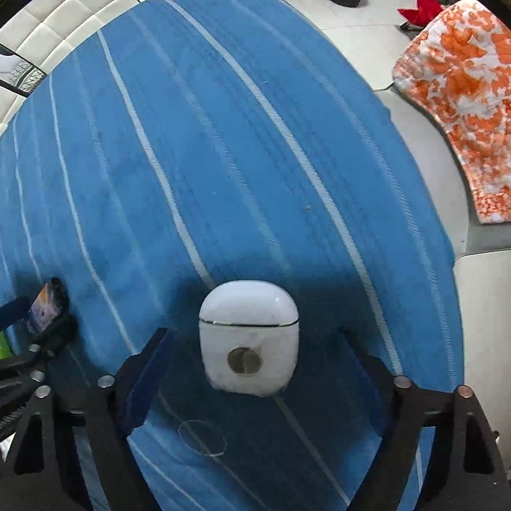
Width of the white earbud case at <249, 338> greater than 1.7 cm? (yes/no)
Yes.
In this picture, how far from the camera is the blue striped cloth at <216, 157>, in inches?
4.1 in.
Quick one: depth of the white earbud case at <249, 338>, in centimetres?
8.7 cm.
